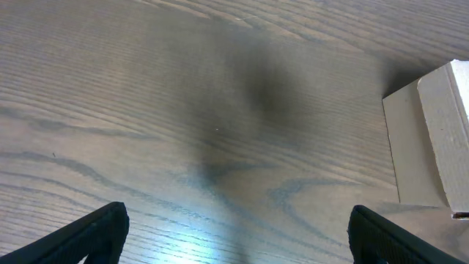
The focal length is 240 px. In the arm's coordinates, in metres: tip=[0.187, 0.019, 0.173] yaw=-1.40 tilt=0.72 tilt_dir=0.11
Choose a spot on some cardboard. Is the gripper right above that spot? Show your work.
Cardboard: pixel (426, 107)
Going straight down, the gripper lands at: (226, 202)
Offset right in the image ≈ 0.201 m
Offset up in the image ≈ 0.095 m
Image right, in the arm's axes = (cos(yaw), sin(yaw)) = (cos(-1.40), sin(-1.40)) = (0.170, -0.985)
Image up, in the arm's axes = (-sin(yaw), cos(yaw)) = (0.985, 0.170)
Move = offset right × image right + offset up × image up = 0.201 × (0.170, -0.985) + 0.095 × (0.985, 0.170) = (0.128, -0.182) m
Goal = tip + move = (0.187, 0.019) + (0.128, -0.182) = (0.315, -0.163) m
Length of the move = √(0.128² + (-0.182)²) = 0.223 m
Lined up (within 0.02 m)? 0.223 ≥ 0.02, so no
